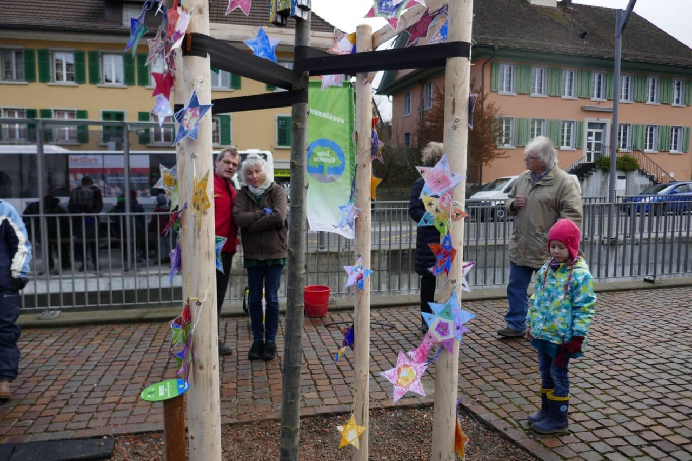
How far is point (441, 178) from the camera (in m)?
2.50
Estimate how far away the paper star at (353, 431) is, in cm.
293.2
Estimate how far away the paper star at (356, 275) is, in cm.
290.8
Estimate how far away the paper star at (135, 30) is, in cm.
231.8
